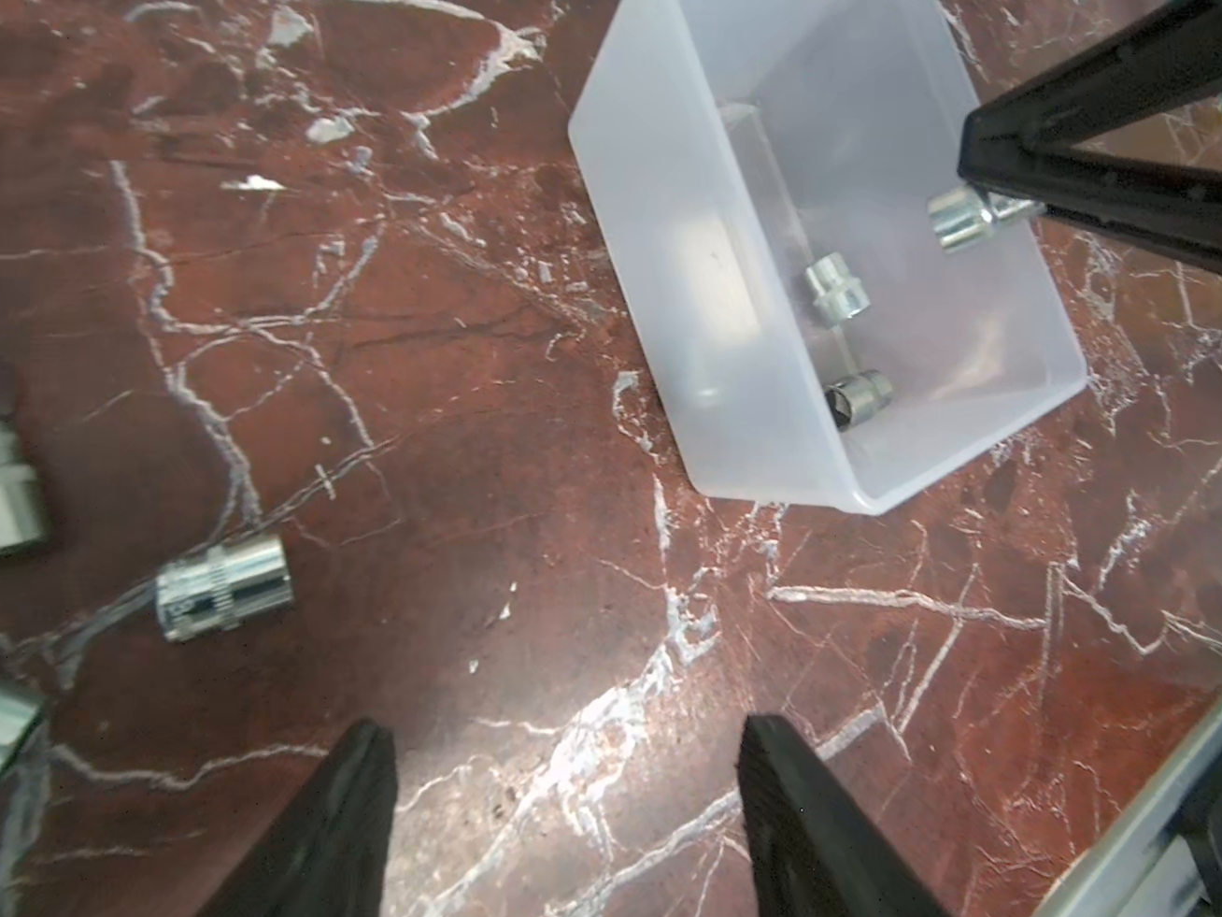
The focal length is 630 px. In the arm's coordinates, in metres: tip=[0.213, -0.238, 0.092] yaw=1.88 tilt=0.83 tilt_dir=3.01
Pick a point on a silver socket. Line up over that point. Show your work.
Silver socket: pixel (222, 585)
Going straight down, the gripper lands at: (434, 668)
Offset right in the image ≈ -0.051 m
Offset up in the image ≈ 0.021 m
Image right, in the arm's axes = (cos(yaw), sin(yaw)) = (cos(1.88), sin(1.88)) = (-0.304, 0.953)
Image up, in the arm's axes = (-sin(yaw), cos(yaw)) = (-0.953, -0.304)
Move = offset right × image right + offset up × image up = -0.051 × (-0.304, 0.953) + 0.021 × (-0.953, -0.304) = (-0.005, -0.055) m
Goal = tip + move = (0.213, -0.238) + (-0.005, -0.055) = (0.208, -0.293) m
Length of the move = √((-0.005)² + (-0.055)²) = 0.055 m
Lined up to begin with (within 0.02 m)? 0.055 ≥ 0.02, so no
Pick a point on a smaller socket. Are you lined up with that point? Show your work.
Smaller socket: pixel (839, 297)
Going straight down, the gripper lands at: (434, 668)
Offset right in the image ≈ 0.141 m
Offset up in the image ≈ 0.115 m
Image right, in the arm's axes = (cos(yaw), sin(yaw)) = (cos(1.88), sin(1.88)) = (-0.304, 0.953)
Image up, in the arm's axes = (-sin(yaw), cos(yaw)) = (-0.953, -0.304)
Move = offset right × image right + offset up × image up = 0.141 × (-0.304, 0.953) + 0.115 × (-0.953, -0.304) = (-0.152, 0.099) m
Goal = tip + move = (0.213, -0.238) + (-0.152, 0.099) = (0.061, -0.139) m
Length of the move = √((-0.152)² + 0.099²) = 0.181 m
Lined up (within 0.02 m)? 0.181 ≥ 0.02, so no
